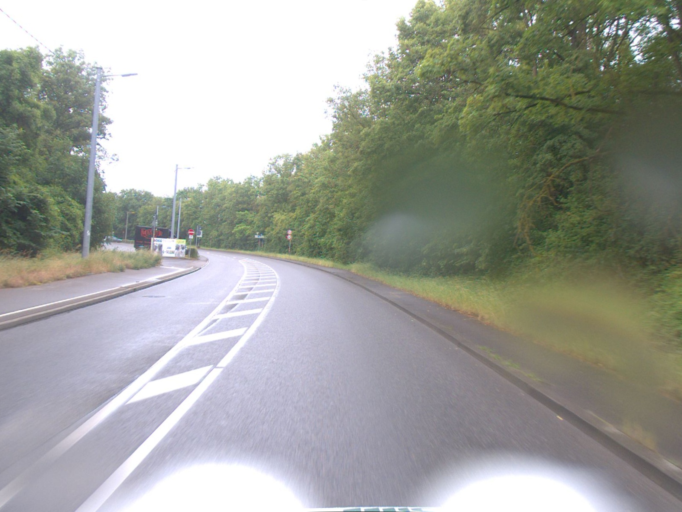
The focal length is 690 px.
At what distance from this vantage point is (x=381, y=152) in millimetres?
37353

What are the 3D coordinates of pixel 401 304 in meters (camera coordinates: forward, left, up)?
(19.47, -1.72, -1.29)

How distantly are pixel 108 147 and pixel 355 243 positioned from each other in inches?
1017

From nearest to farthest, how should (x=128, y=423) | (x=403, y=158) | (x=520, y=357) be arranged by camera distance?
(x=128, y=423) → (x=520, y=357) → (x=403, y=158)

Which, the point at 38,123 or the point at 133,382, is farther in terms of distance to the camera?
the point at 38,123

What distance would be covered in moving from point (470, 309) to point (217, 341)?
7.58m

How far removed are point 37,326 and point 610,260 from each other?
46.9ft

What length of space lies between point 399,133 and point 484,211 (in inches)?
482

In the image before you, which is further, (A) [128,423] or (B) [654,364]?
(B) [654,364]

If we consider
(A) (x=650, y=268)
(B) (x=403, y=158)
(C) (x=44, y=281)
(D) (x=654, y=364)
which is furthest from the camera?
(B) (x=403, y=158)

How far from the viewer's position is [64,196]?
40766mm

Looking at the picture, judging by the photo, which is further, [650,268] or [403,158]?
[403,158]

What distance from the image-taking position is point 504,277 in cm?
2594

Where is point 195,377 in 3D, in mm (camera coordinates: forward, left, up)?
(8514, 1777, -1417)

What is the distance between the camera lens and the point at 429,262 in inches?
1394

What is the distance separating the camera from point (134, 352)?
1023cm

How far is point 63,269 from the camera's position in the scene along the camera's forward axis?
86.7ft

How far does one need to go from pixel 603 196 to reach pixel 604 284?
212 centimetres

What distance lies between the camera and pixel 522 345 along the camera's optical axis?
10989mm

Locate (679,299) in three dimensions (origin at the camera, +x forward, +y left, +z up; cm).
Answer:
(1046, -522, -64)

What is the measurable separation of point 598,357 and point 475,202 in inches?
674

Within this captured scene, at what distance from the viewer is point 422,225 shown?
34.4 meters

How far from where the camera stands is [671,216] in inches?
590
